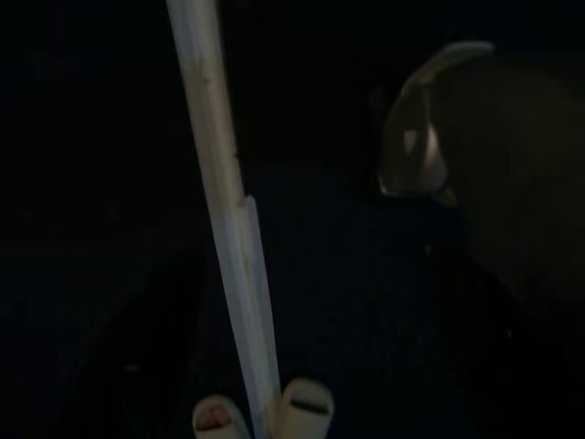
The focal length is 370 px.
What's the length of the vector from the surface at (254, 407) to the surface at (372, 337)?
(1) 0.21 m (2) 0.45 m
1
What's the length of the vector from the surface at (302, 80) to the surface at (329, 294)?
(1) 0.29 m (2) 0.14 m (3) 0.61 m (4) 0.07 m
1
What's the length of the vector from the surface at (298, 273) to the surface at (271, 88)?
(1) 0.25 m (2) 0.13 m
1
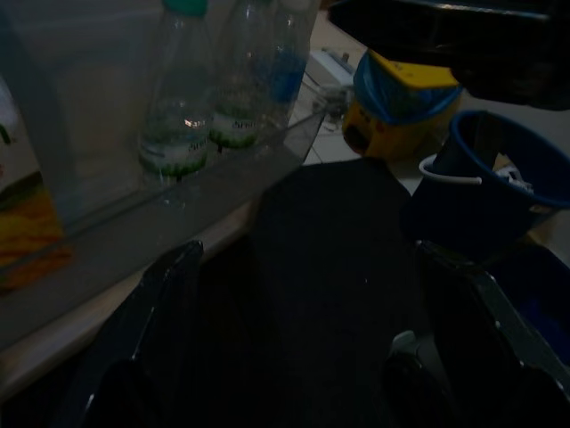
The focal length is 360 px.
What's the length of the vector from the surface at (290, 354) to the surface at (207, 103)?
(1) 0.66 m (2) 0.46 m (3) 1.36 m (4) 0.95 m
2
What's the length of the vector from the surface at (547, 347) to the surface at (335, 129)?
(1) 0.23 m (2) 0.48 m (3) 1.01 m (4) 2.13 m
3
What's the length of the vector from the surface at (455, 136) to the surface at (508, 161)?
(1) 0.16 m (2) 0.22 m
2
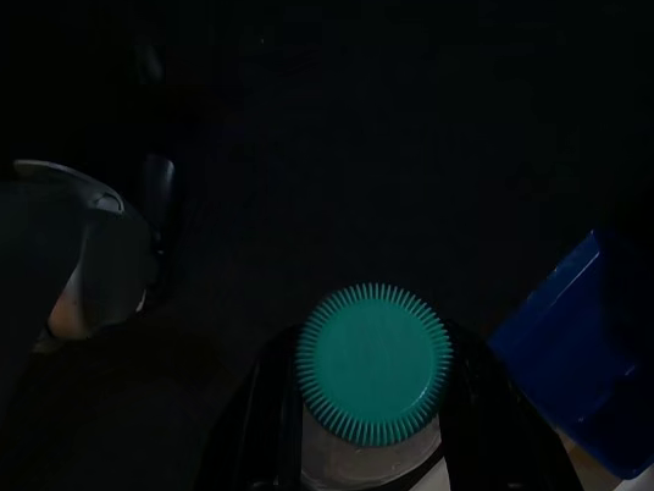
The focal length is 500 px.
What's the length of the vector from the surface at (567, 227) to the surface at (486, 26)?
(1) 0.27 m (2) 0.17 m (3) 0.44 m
1
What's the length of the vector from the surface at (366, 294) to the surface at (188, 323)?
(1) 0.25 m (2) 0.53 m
2
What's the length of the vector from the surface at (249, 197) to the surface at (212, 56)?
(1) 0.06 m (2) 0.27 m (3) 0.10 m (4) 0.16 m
4
